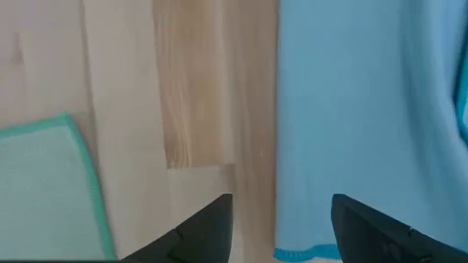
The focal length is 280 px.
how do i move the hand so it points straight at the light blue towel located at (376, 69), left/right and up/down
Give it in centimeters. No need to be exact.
Right: 6 centimetres / up: 5 centimetres

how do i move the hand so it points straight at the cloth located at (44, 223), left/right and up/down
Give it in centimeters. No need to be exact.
Left: 15 centimetres / down: 5 centimetres

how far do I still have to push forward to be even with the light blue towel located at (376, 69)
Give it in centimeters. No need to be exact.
8 centimetres

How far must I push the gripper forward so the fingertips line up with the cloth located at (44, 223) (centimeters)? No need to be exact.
6 centimetres

